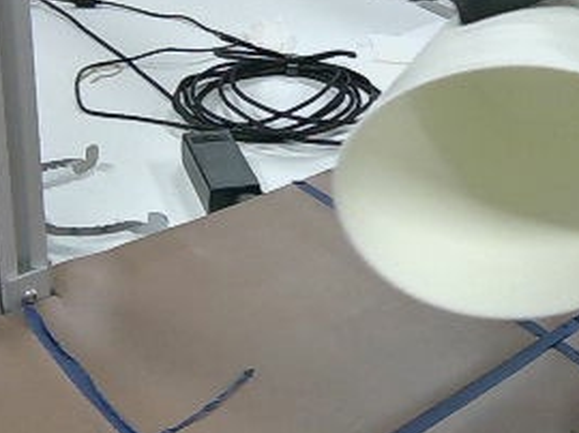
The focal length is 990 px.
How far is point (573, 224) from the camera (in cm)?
28.8
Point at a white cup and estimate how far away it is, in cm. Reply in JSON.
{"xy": [509, 183], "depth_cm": 29.4}
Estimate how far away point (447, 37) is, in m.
0.291
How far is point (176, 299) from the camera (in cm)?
61.3
